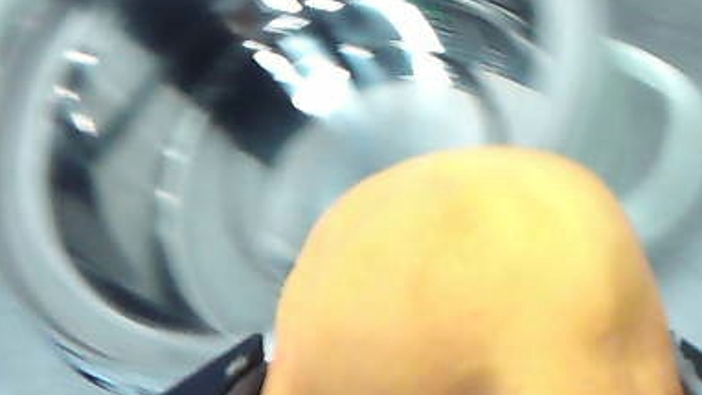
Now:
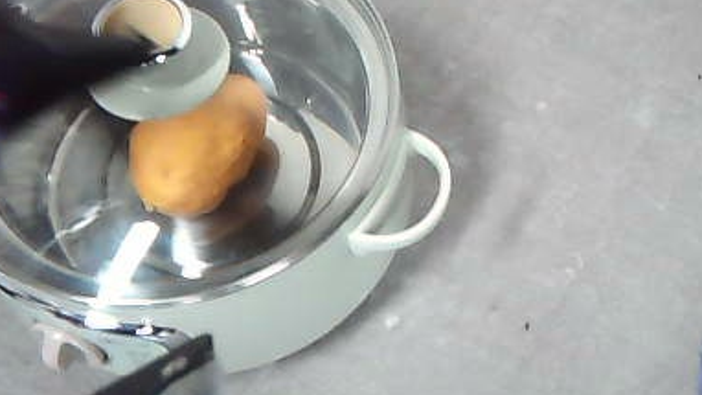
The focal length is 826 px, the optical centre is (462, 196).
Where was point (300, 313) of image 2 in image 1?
hidden
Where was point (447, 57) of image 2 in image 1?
out of view
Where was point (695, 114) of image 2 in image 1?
out of view
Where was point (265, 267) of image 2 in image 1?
hidden
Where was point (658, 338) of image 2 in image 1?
out of view
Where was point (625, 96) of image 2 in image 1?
out of view
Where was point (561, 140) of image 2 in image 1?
out of view
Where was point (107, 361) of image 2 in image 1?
out of view
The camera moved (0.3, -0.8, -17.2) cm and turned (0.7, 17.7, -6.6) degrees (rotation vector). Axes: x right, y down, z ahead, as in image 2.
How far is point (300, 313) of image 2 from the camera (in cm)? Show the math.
In image 1: hidden, so can't triangulate
Estimated depth ≈ 44.4 cm
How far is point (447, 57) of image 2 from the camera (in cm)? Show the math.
In image 1: out of view, so can't triangulate
Estimated depth ≈ 62.1 cm
